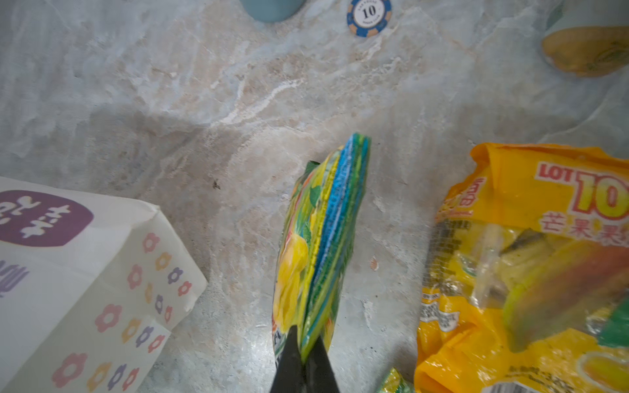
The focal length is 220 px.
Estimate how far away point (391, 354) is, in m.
0.195
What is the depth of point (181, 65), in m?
0.249
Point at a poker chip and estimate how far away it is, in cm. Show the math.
Pixel: (368, 12)
Opposite edges: (347, 18), (390, 18)
Apparent span = 390 − 347 = 43 px
True span ≈ 4.0 cm
Depth = focal length × true span ÷ apparent span = 220 × 4.0 ÷ 43 = 20.5 cm
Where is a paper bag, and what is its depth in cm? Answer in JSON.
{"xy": [103, 280], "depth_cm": 13.0}
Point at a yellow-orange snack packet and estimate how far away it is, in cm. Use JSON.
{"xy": [525, 322], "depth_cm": 13.7}
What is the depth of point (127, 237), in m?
0.140
